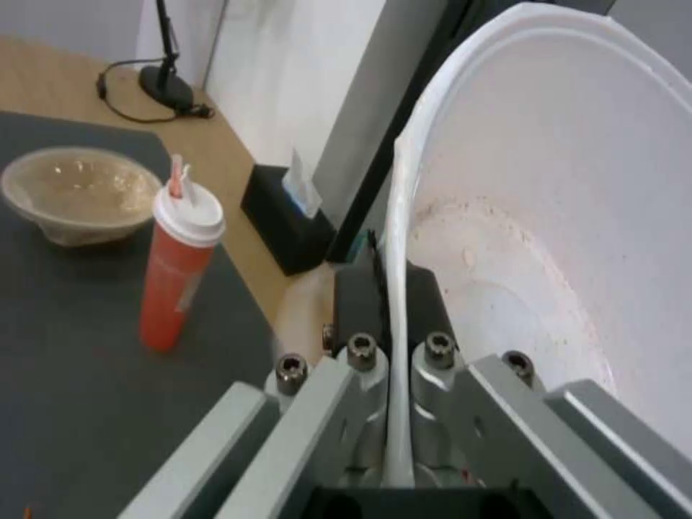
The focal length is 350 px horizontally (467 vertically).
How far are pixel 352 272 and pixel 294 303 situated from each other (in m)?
0.67

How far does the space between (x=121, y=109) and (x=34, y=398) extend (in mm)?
622

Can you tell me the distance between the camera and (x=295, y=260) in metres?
0.80

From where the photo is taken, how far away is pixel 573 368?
0.20m

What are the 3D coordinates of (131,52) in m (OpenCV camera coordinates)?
(-0.831, -0.599, 1.348)

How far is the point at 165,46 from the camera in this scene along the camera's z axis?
0.98 meters

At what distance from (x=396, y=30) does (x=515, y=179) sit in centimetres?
74.7

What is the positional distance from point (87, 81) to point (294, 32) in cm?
52.4

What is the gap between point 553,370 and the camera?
19.7 centimetres

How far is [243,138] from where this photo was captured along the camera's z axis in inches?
43.33

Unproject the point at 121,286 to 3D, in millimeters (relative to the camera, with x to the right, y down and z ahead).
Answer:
(-375, 35, 582)

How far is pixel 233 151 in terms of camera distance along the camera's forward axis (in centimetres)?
103.4

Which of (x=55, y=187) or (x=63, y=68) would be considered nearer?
(x=55, y=187)

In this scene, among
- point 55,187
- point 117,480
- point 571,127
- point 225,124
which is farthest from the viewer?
point 225,124

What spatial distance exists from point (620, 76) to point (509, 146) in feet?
0.17

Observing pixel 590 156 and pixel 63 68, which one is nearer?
pixel 590 156

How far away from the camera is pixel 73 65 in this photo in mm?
867

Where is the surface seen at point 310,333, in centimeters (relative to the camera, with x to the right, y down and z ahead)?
(-7.7, 12.0, 75.0)

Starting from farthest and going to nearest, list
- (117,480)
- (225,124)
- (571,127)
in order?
(225,124) > (117,480) > (571,127)

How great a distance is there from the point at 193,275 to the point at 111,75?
0.73m

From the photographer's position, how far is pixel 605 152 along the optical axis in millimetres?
185

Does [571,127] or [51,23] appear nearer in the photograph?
[571,127]

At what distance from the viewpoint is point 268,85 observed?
1018 mm
